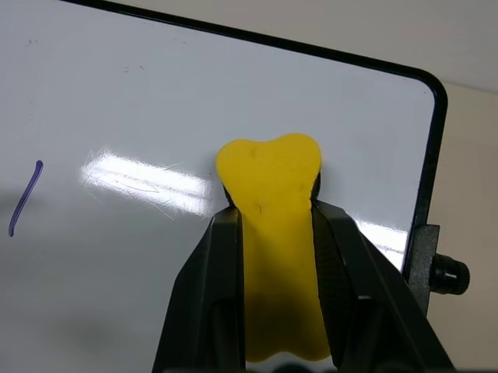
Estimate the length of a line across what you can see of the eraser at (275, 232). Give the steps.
Physical size ~ 6.8 cm
Edge pixels: (266, 142), (289, 352)
Size in the image = sqrt((289 - 266)**2 + (352 - 142)**2) = 211 px
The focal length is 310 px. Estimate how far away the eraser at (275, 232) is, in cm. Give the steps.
Depth = focal length * physical size / size in the image = 310 * 6.8 / 211 = 10.0 cm
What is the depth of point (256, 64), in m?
0.130
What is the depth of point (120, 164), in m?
0.123
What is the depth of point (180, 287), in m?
0.067
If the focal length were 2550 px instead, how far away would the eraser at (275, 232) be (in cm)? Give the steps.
Depth = focal length * physical size / size in the image = 2550 * 6.8 / 211 = 82.2 cm
